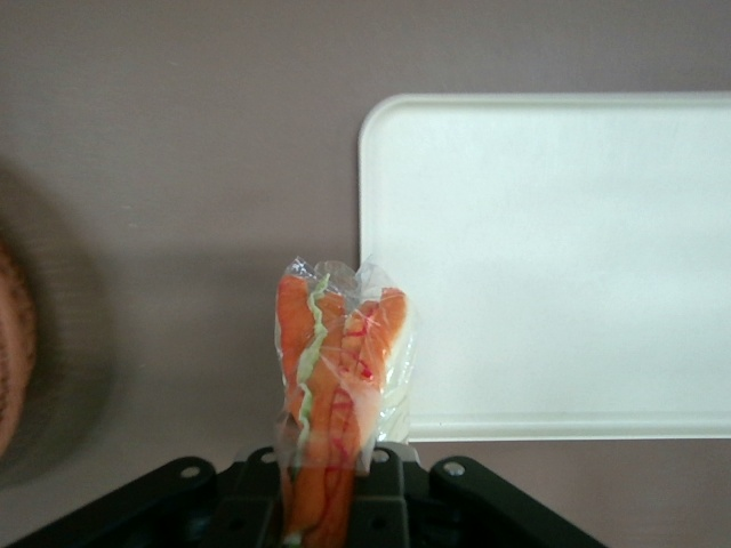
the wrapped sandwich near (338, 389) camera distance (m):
0.128
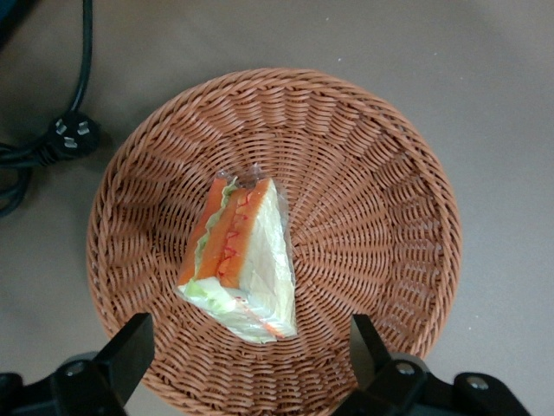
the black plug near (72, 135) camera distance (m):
0.268
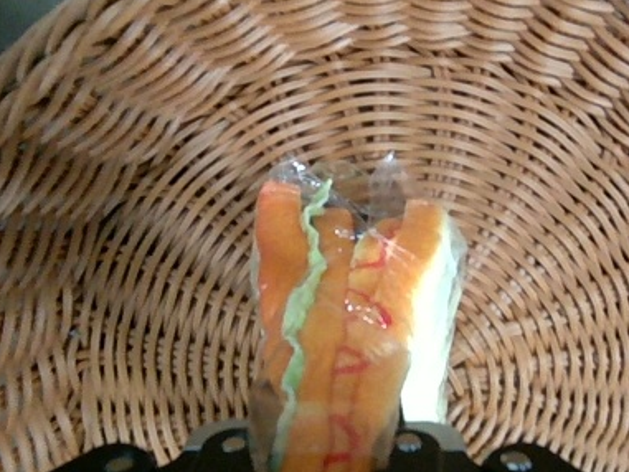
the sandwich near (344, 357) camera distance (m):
0.130
